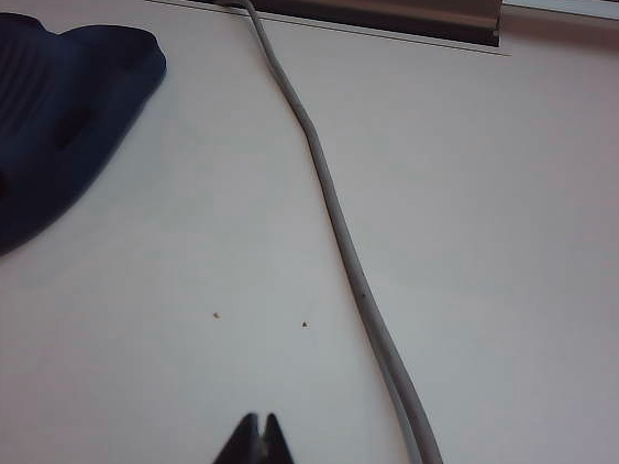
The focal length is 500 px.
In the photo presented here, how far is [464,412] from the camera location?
20.3cm

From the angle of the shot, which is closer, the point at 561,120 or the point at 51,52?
the point at 51,52

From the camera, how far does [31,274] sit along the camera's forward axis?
0.248 meters

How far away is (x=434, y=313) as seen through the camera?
0.786 ft

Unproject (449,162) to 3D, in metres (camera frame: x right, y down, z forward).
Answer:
(0.094, -0.047, 0.337)

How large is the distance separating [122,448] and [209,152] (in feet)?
0.656

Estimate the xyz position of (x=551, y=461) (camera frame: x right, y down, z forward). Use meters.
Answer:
(0.091, 0.086, 0.189)

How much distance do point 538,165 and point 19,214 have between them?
0.314 metres

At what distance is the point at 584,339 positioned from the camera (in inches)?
9.13

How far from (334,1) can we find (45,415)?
0.529 m

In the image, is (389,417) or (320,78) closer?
(389,417)

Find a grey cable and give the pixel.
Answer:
[334,222]

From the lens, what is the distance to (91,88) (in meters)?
0.299

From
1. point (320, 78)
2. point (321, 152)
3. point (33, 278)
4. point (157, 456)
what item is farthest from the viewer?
point (320, 78)

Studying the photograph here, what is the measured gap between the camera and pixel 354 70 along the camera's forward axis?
0.438 metres

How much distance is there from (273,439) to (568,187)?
0.245m

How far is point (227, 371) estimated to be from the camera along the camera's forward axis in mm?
212

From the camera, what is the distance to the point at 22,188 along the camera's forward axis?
0.832 feet
